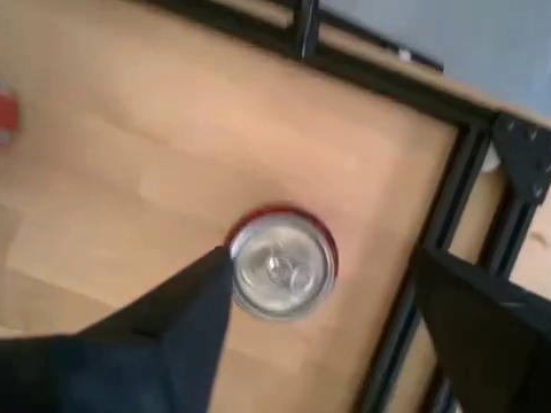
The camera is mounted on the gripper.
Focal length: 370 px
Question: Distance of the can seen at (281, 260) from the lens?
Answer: 0.202m

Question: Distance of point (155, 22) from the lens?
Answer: 0.305m

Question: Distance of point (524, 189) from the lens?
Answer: 0.290m

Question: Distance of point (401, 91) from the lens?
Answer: 0.295m

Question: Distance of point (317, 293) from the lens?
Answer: 0.204m

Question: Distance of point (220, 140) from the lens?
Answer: 0.308m

